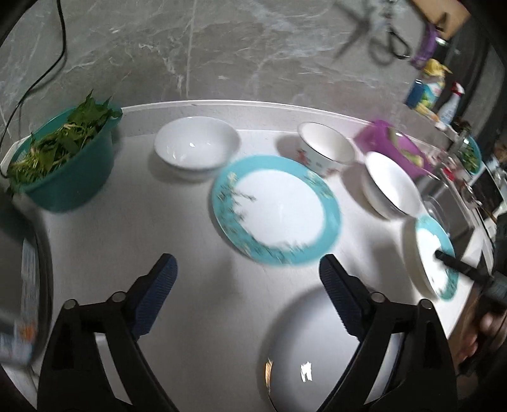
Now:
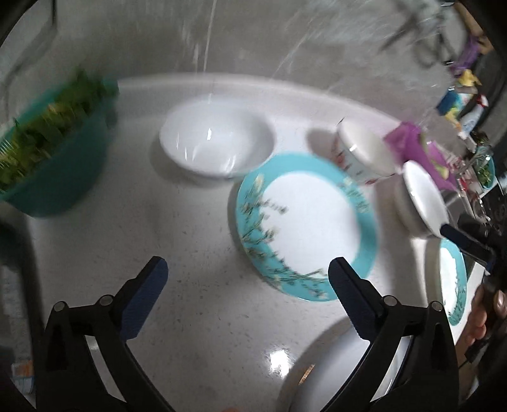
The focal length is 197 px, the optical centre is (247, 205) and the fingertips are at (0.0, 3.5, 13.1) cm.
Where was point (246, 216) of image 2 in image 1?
[221, 202]
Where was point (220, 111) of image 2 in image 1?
[199, 123]
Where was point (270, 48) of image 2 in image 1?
[238, 72]
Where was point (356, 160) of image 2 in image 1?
[315, 153]
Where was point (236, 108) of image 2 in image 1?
[211, 120]
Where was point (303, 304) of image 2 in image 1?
[271, 272]
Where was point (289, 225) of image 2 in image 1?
[258, 210]
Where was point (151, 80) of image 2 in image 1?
[146, 104]
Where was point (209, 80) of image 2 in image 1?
[191, 103]
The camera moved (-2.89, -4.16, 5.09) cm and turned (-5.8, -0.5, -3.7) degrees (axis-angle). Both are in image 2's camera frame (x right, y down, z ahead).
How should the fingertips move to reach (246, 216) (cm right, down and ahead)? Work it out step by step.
Match in image 1: (221, 202)
Lens distortion: small
Without the rotation = (221, 202) rotated by (5.8, 0.5, 3.7) degrees = (223, 180)
Parallax in y = 180 - 216 = -36 px
Pixels from centre = 180 - 205 = -25 px
Depth = (focal length * move down - pixels from centre * move ahead) / parallax = (197 * (-4.16) - (-25) * 5.09) / (-36) = (-819.52 - (-127.25)) / (-36) = -692.27 / (-36) = 19.2 cm
Right of the camera = (x - centre x) * depth / focal length = (246 - 247) * 19.2 / 197 = -0.1 cm
Down from the camera = (y - centre y) * depth / focal length = (216 - 205) * 19.2 / 197 = 1.1 cm
From the fingertips = (right, down, depth) - fingertips = (-0.1, 1.1, 19.2) - (0.0, 3.5, 13.1) = (-0.1, -2.4, 6.1) cm
Would closing now pinch that exact spot? no
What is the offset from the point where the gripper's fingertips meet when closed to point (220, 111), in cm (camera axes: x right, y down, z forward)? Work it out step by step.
Match in image 1: (199, 123)
Lens distortion: too large to triangulate
Estimated depth: about 24.1 cm
Right of the camera: about -3.6 cm
Down from the camera: about -12.6 cm
From the fingertips = (right, down, depth) - fingertips = (-3.6, -12.6, 24.1) - (0.0, 3.5, 13.1) = (-3.6, -16.1, 11.0) cm
Would closing now pinch that exact spot? no
